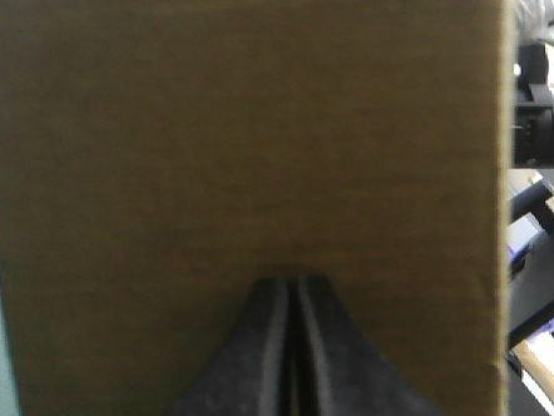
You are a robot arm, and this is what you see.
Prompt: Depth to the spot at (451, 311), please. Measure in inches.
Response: 4.7 in.

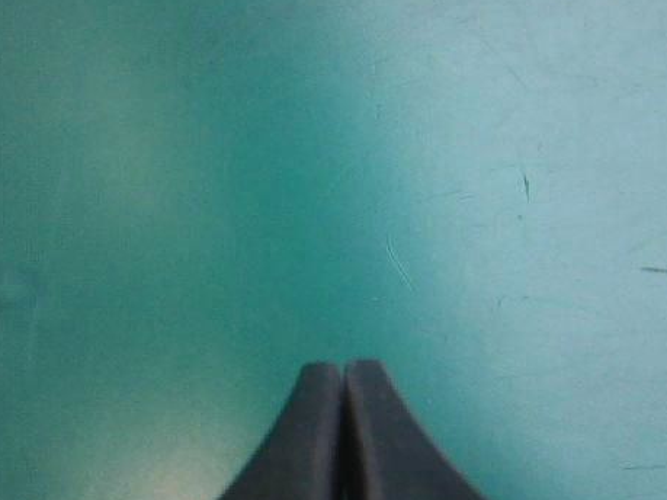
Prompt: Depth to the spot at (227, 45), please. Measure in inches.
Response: 10.9 in.

